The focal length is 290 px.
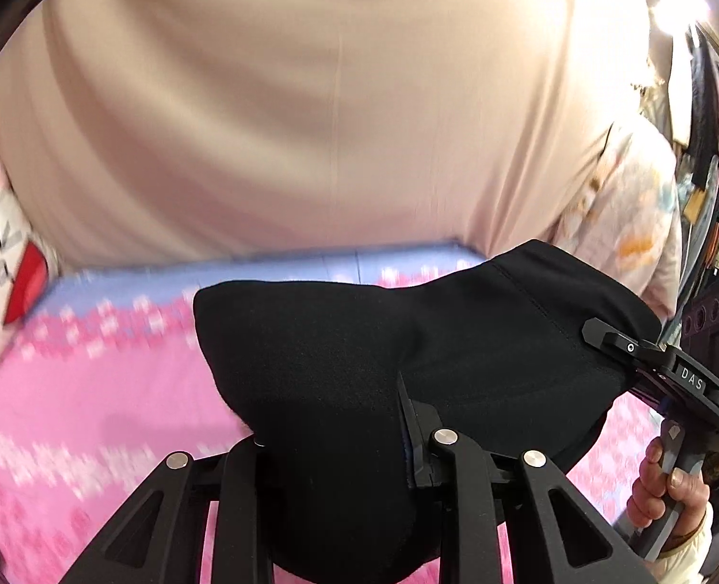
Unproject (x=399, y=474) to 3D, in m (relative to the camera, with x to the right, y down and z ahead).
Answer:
(0.010, 0.047, 0.066)

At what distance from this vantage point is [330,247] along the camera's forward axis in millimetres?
555

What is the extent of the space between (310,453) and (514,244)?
0.72m

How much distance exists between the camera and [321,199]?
1.447 ft

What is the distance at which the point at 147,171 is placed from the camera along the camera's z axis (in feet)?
1.08

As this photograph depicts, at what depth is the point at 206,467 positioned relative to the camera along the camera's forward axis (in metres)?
0.07

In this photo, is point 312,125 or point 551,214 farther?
point 551,214

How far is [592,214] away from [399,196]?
1.587 feet

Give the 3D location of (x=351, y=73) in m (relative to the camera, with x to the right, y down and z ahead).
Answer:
(-0.010, -0.287, 0.311)

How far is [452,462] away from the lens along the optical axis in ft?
0.22

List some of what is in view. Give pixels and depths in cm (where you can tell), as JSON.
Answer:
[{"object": "pink rose bedsheet", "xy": [84, 417]}, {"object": "black pants", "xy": [337, 369]}, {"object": "floral blanket", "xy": [633, 217]}, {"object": "beige curtain", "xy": [308, 131], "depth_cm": 35.8}]

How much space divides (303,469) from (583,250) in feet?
2.49

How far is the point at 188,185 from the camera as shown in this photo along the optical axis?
36.3 cm

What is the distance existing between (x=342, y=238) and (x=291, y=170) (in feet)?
0.57

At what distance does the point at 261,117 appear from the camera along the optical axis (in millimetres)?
325

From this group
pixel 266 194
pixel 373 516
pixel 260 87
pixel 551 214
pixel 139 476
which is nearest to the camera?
pixel 373 516

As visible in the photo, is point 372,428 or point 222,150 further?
point 222,150

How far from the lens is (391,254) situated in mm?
646
